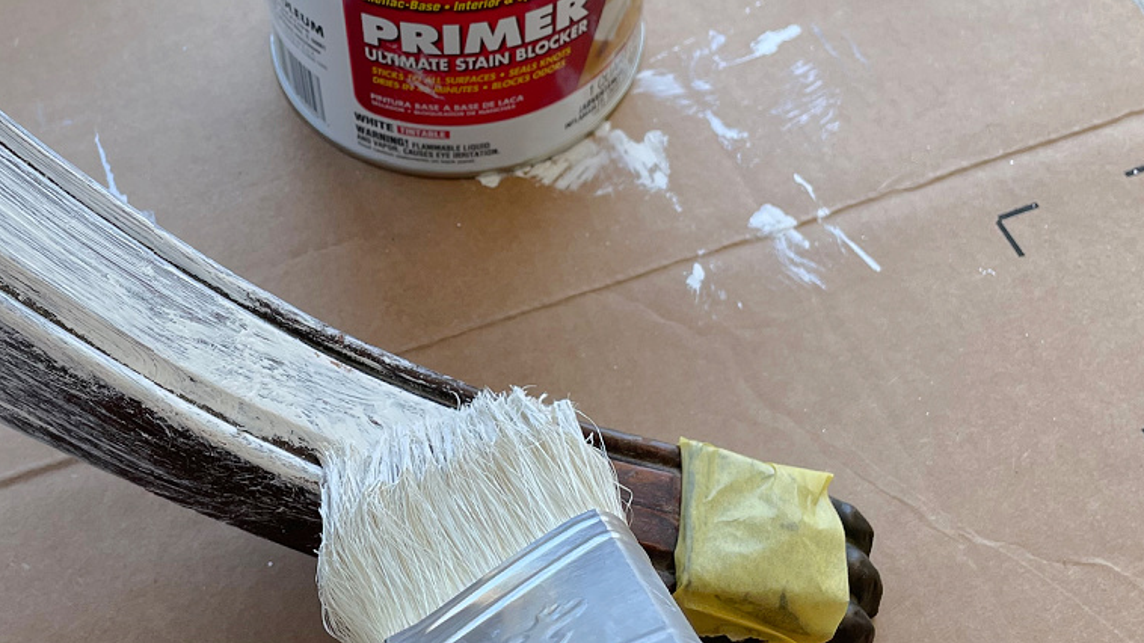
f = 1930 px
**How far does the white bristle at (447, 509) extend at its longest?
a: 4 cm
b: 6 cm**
b: 6 cm

